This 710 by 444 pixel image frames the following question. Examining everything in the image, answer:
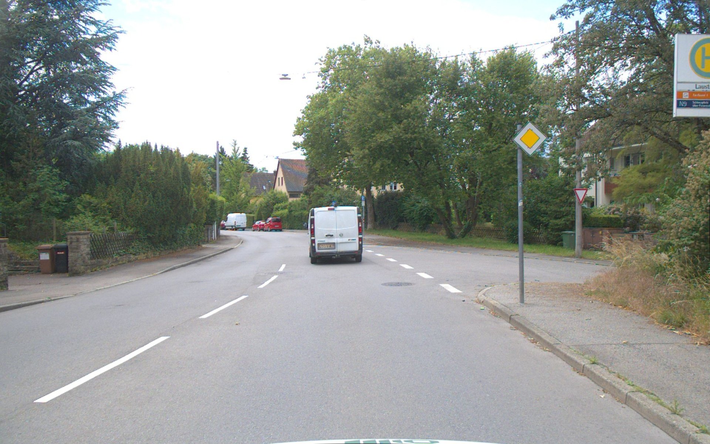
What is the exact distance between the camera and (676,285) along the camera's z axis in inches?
353

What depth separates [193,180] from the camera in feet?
106

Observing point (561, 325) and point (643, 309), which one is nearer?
point (561, 325)

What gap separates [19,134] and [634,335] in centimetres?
2296

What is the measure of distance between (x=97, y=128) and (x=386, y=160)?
54.6 ft

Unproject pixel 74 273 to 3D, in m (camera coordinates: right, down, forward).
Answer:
(-8.87, 1.64, 18.52)

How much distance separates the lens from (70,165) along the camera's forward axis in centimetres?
2545

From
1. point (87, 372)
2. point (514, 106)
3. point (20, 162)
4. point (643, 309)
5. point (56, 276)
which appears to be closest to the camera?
point (87, 372)

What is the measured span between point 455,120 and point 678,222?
2730cm

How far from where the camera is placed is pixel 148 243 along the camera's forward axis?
24360mm

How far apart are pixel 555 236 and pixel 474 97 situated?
9.07 meters

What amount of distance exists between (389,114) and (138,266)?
18.5m

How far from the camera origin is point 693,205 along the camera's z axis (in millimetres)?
8823

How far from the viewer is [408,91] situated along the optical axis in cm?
3603

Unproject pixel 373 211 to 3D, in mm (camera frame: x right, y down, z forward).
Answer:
(1153, -570, 53318)

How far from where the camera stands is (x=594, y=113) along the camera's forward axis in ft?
40.7

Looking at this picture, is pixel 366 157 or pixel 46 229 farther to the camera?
pixel 366 157

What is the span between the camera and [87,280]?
58.2ft

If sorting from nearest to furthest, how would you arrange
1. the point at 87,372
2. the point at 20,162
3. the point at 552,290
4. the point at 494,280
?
the point at 87,372
the point at 552,290
the point at 494,280
the point at 20,162

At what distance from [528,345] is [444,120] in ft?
90.4

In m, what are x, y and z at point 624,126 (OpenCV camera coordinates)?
(5.67, -1.89, 12.85)

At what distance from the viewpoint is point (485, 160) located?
35.9 metres
